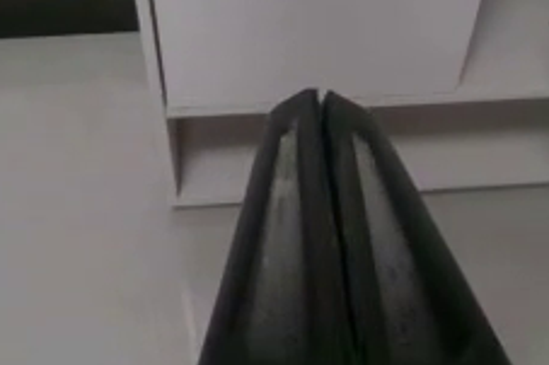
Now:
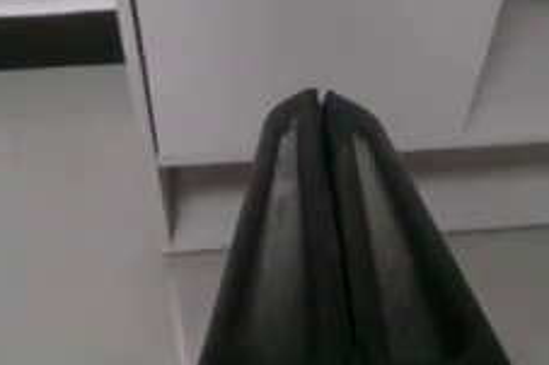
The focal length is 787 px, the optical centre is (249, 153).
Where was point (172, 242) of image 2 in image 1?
[180, 195]
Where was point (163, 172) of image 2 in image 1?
[171, 124]
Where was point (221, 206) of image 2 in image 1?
[229, 162]
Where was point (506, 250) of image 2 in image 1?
[497, 209]
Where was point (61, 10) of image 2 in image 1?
out of view
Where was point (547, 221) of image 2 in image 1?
[540, 180]
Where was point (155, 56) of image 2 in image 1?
[166, 7]
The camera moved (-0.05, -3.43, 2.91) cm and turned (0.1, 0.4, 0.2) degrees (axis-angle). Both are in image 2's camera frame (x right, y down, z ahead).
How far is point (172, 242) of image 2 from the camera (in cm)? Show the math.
Match in image 1: (180, 195)
Lens distortion: small
With the camera's turn undone = (180, 195) rotated by (-0.1, -0.4, -0.2) degrees = (175, 197)
Shift in y = 197 - 242 = -45 px
Pixels from centre = 197 - 153 = 44 px
Depth = (focal length * move down - pixels from centre * move ahead) / shift = (787 * (-3.43) - 44 * 2.91) / (-45) = (-2699.41 - 128.04) / (-45) = -2827.45 / (-45) = 62.8 cm
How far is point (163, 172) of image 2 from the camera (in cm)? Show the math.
Match in image 1: (171, 124)
Lens distortion: small
With the camera's turn undone = (171, 124) rotated by (-0.1, -0.4, -0.2) degrees = (165, 126)
Shift in y = 126 - 172 = -46 px
Pixels from centre = 126 - 153 = -27 px
Depth = (focal length * move down - pixels from centre * move ahead) / shift = (787 * (-3.43) - (-27) * 2.91) / (-46) = (-2699.41 - (-78.57)) / (-46) = -2620.84 / (-46) = 57.0 cm
